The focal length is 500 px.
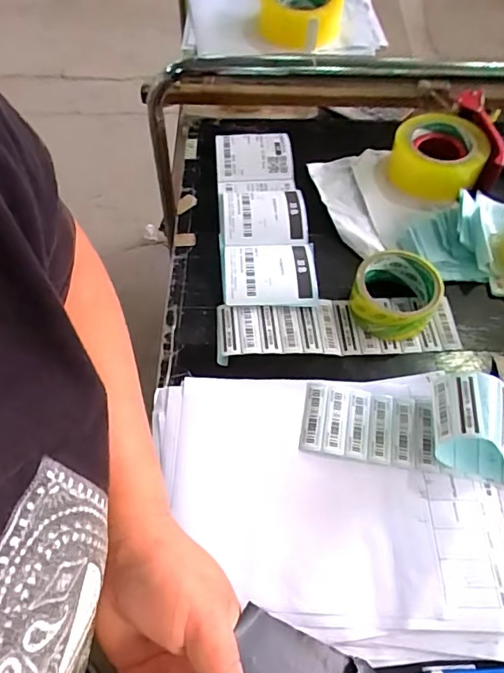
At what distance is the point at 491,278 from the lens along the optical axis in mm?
590

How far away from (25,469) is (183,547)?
0.124 metres

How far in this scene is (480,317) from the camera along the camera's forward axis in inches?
22.45

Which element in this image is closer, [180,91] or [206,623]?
[206,623]

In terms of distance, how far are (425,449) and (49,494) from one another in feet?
1.219

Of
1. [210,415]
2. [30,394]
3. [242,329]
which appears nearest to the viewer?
[30,394]

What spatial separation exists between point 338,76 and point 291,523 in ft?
2.072

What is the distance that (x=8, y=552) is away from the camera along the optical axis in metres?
0.181

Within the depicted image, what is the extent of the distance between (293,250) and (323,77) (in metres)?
0.308

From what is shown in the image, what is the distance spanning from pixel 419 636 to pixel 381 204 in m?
0.497

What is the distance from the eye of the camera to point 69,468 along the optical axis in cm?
20.6

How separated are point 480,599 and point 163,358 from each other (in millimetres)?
361

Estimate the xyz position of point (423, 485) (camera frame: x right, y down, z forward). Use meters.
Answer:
(0.156, 0.136, 0.458)

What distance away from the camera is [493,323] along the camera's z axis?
1.852 ft

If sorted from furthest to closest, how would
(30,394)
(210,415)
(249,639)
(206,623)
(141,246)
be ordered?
1. (141,246)
2. (210,415)
3. (249,639)
4. (206,623)
5. (30,394)

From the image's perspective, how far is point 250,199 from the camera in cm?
65.5

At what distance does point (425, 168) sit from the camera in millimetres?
656

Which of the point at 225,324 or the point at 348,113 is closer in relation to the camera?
the point at 225,324

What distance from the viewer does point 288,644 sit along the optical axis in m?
0.287

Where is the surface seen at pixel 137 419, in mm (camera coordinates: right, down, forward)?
(-73, 52, 314)

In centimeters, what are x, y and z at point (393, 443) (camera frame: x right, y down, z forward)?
(13.5, 10.2, 47.9)

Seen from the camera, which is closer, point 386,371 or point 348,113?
point 386,371

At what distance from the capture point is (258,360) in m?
0.520
